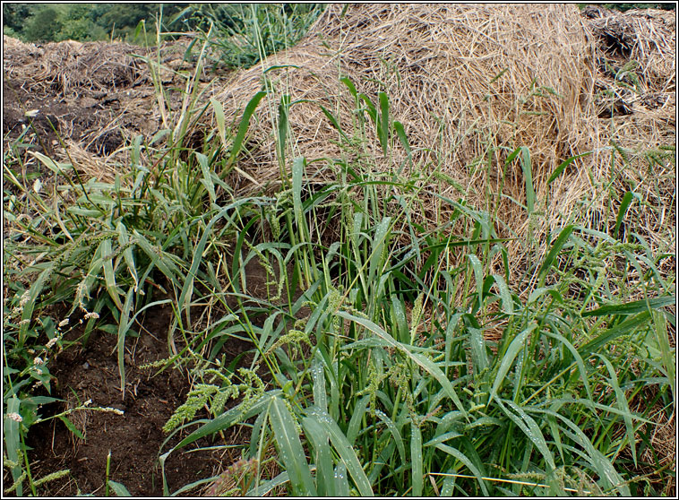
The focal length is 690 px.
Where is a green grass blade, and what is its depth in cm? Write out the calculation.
Location: (411, 356)
Endpoints: (338, 311), (466, 410)
Size in pixels = sqrt((466 - 338)^2 + (410 - 311)^2) = 162 px
Actual size ≈ 25.0 cm
Depth = focal length * actual size / size in pixels = 690 * 25.0 / 162 = 106.5 cm
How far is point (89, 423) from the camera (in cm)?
137.4
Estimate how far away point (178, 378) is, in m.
1.429
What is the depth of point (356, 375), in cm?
123.7
